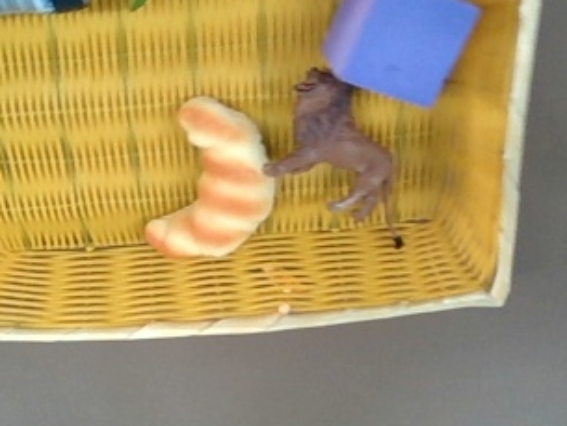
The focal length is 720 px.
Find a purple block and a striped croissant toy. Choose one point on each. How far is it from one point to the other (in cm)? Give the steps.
Purple block: at (400, 32), depth ~ 39.8 cm
Striped croissant toy: at (235, 192), depth ~ 46.6 cm
Difference across the image ~ 12.7 cm
Depth difference = 46.6 - 39.8 = 6.8 cm
Total distance = sqrt(difference across the image**2 + depth difference**2) = sqrt(12.7**2 + 6.8**2) = 14.4 cm
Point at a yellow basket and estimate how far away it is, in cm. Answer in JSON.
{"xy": [28, 140], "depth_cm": 48.4}
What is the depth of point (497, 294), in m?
0.474
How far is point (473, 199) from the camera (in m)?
0.473
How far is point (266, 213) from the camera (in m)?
0.483
